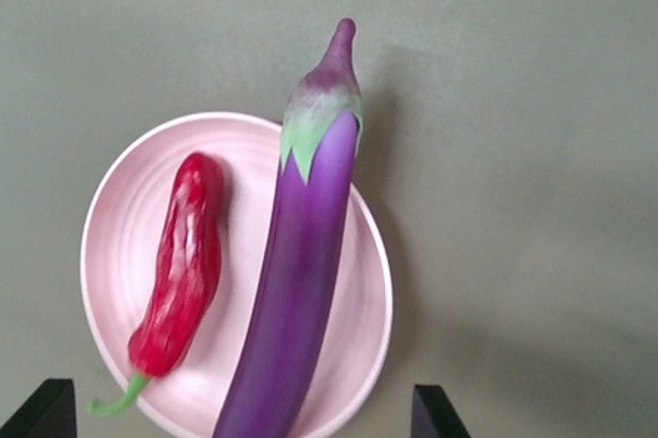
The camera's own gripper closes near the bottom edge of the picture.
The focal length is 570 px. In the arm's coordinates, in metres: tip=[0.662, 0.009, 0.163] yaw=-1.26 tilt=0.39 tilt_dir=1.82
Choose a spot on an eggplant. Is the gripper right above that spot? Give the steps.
Eggplant: pixel (291, 285)
Going straight down, the gripper lands at: (369, 299)
Offset right in the image ~ -0.025 m
Offset up in the image ~ 0.016 m
Image right, in the arm's axes = (cos(yaw), sin(yaw)) = (cos(-1.26), sin(-1.26)) = (0.306, -0.952)
Image up, in the arm's axes = (-sin(yaw), cos(yaw)) = (0.952, 0.306)
Move = offset right * image right + offset up * image up = -0.025 * (0.306, -0.952) + 0.016 * (0.952, 0.306) = (0.008, 0.029) m
Goal = tip + move = (0.662, 0.009) + (0.008, 0.029) = (0.670, 0.038) m
Length of the move = sqrt(0.008**2 + 0.029**2) = 0.030 m
Lined up (within 0.02 m)? 0.030 >= 0.02, so no
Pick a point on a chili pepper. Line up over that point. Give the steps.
Chili pepper: pixel (176, 269)
Going straight down, the gripper lands at: (369, 299)
Offset right in the image ~ -0.107 m
Offset up in the image ~ 0.014 m
Image right, in the arm's axes = (cos(yaw), sin(yaw)) = (cos(-1.26), sin(-1.26)) = (0.306, -0.952)
Image up, in the arm's axes = (-sin(yaw), cos(yaw)) = (0.952, 0.306)
Move = offset right * image right + offset up * image up = -0.107 * (0.306, -0.952) + 0.014 * (0.952, 0.306) = (-0.019, 0.106) m
Goal = tip + move = (0.662, 0.009) + (-0.019, 0.106) = (0.643, 0.115) m
Length of the move = sqrt((-0.019)**2 + 0.106**2) = 0.108 m
Lined up to begin with (within 0.02 m)? 0.108 >= 0.02, so no
